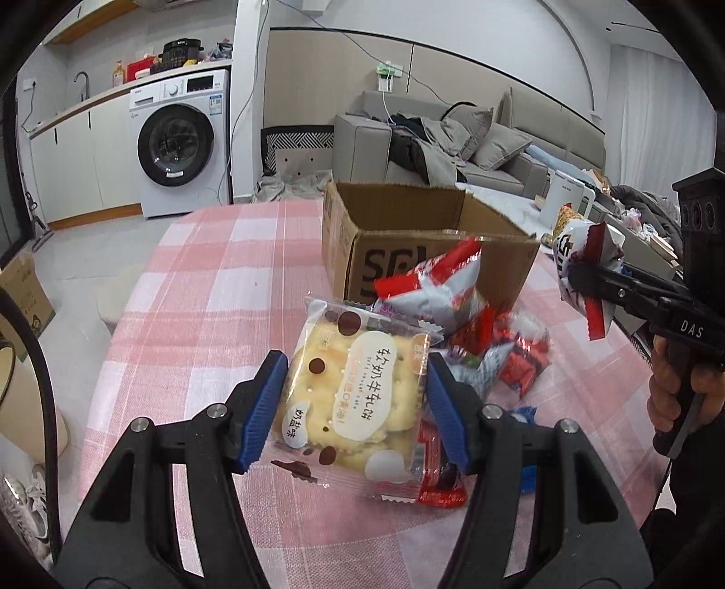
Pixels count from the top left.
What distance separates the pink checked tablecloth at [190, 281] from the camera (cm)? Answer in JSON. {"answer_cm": 36.1}
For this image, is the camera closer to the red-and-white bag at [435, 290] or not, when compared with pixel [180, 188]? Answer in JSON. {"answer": true}
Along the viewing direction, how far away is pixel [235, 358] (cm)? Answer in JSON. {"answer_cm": 27.2}
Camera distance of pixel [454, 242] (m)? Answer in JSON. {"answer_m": 0.265}
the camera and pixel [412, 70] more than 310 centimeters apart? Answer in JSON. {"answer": false}
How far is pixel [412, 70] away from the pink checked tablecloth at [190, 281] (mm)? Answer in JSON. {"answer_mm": 2906}
